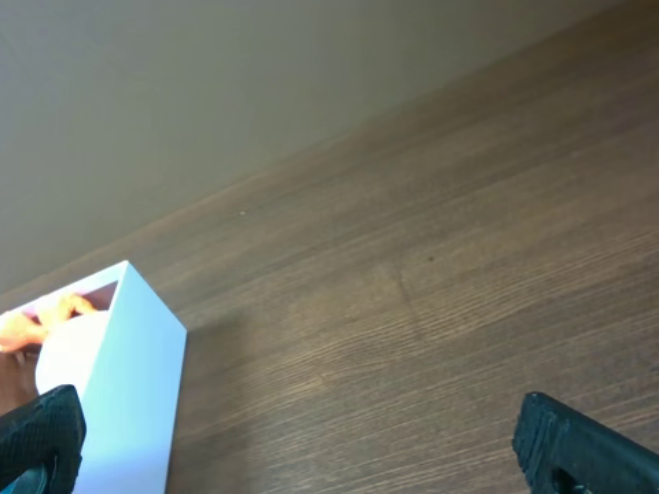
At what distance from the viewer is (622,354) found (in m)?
0.25

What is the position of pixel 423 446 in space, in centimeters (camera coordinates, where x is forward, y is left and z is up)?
(24.7, -5.1, -11.0)

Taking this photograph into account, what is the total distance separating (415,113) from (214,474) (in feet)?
1.52

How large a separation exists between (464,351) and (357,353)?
2.84 inches

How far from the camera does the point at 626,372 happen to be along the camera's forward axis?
0.786ft

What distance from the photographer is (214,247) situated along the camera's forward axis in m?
0.50

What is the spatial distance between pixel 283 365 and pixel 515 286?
173mm

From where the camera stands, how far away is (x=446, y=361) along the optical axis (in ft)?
0.93

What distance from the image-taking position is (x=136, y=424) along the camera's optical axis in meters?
0.28

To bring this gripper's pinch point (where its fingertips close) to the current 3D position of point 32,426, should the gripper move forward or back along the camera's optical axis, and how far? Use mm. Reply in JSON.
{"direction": "back", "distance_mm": 22}

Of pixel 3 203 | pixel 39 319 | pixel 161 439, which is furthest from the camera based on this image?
pixel 3 203

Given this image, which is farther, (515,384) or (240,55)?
(240,55)

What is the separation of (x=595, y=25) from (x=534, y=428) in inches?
25.25

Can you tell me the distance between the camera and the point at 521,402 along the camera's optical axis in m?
0.25

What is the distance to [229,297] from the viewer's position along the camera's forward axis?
1.369ft

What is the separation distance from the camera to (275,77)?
0.56 meters

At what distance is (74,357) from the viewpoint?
325 mm

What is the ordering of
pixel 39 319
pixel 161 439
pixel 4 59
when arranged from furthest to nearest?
pixel 4 59 → pixel 39 319 → pixel 161 439

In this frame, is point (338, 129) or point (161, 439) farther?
point (338, 129)

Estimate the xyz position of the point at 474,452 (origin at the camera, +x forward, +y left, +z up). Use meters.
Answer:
(0.236, -0.076, -0.107)

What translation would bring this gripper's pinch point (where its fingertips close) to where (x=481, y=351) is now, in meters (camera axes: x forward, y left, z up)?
(0.184, -0.098, -0.030)

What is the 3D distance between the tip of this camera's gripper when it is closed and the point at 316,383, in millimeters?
220

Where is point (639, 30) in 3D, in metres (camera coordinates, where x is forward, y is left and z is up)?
(0.517, -0.350, 0.245)

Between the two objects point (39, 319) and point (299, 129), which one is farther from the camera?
point (299, 129)

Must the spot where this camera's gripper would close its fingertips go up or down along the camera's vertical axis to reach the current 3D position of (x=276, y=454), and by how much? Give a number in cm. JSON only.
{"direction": "down", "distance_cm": 9.5}

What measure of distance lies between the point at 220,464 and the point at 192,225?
34.1cm

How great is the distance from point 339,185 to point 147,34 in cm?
28.2
